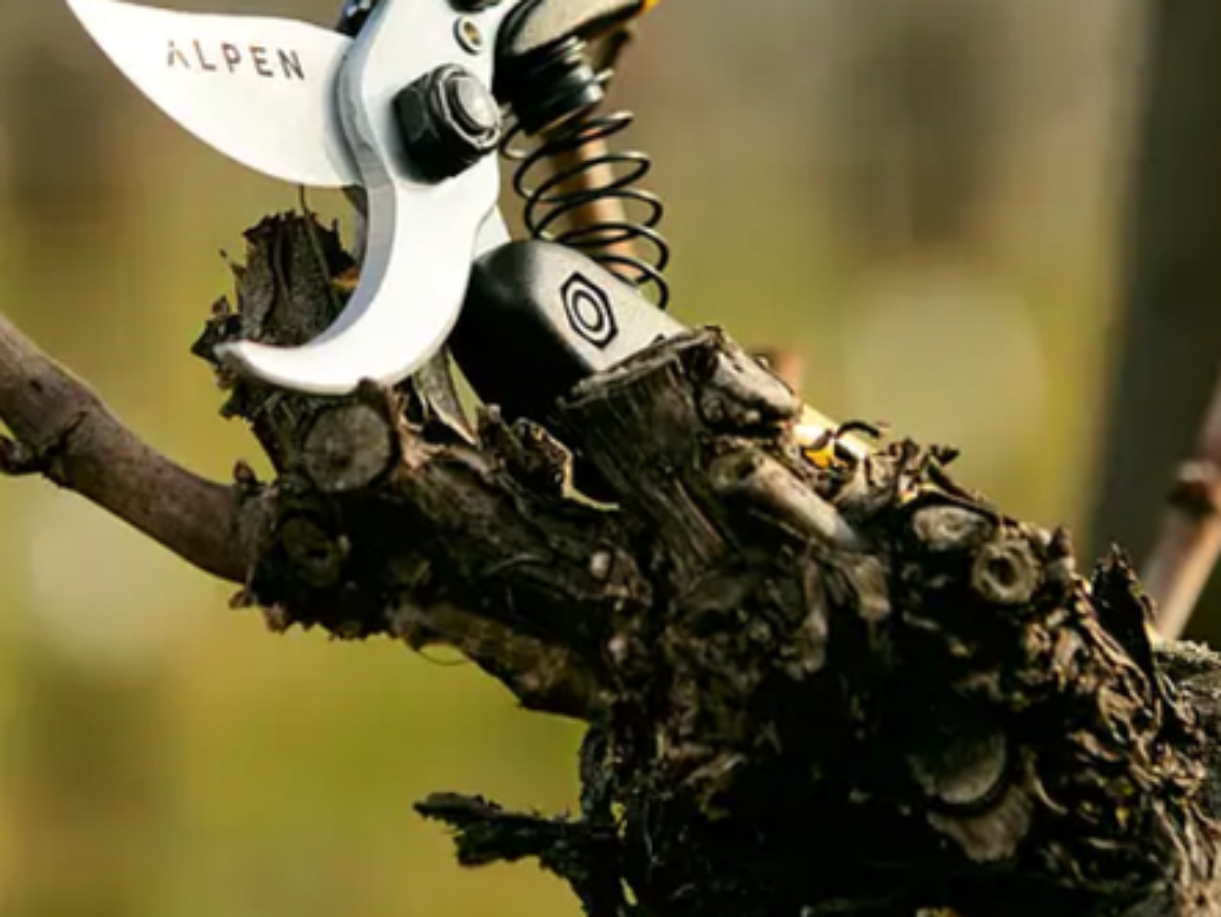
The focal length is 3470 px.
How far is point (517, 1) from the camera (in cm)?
52.0
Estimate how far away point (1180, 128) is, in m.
0.816
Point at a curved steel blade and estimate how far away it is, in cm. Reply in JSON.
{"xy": [396, 194], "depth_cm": 47.8}
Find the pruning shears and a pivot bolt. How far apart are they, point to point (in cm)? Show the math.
Pruning shears: pixel (493, 75), depth ~ 51.5 cm
Pivot bolt: pixel (448, 120), depth ~ 48.1 cm
Offset across the image ~ 0.9 cm
Depth offset = 51.5 - 48.1 = 3.4 cm
Distance = sqrt(offset across the image**2 + depth offset**2) = sqrt(0.9**2 + 3.4**2) = 3.5 cm
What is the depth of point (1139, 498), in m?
0.806
